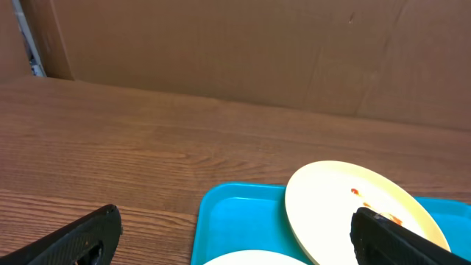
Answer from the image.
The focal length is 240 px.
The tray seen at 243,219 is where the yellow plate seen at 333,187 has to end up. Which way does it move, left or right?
left
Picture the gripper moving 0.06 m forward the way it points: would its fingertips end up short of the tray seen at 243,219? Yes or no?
yes
